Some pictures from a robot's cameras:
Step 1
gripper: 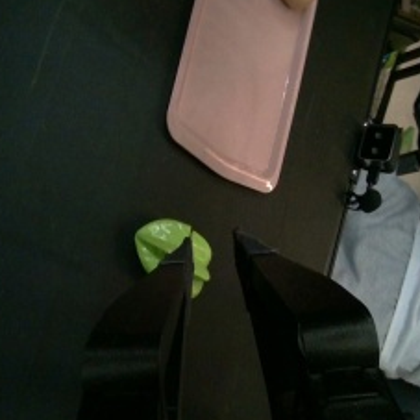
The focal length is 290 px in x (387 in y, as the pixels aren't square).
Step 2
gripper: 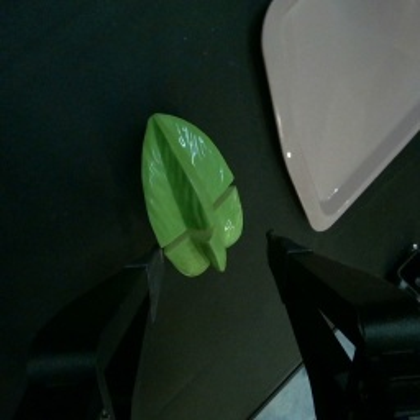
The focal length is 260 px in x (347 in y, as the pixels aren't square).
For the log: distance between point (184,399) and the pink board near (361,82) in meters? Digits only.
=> 0.252
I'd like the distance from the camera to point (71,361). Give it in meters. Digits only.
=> 0.069
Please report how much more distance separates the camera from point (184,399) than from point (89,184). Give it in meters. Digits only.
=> 0.088
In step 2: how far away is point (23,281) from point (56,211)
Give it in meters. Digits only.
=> 0.039
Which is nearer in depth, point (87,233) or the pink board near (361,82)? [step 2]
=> point (87,233)
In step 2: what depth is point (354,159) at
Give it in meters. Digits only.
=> 0.220
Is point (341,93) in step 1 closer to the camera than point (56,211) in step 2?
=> Nope
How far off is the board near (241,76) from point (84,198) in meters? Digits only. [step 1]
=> 0.185
